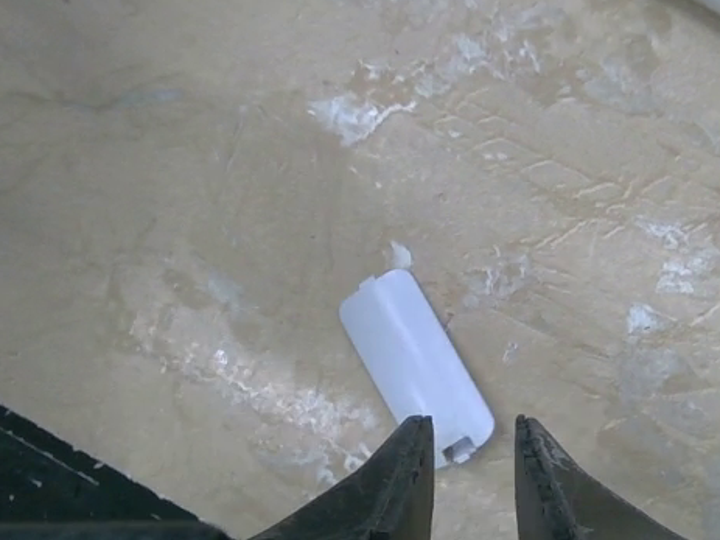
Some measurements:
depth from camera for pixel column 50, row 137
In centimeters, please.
25 centimeters
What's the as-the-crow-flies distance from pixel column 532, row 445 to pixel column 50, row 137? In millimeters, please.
207 millimeters
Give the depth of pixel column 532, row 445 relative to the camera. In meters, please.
0.11 meters
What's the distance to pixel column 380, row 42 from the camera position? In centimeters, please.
22 centimeters
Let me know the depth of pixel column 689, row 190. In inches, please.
7 inches
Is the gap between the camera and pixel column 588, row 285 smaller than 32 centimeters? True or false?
True
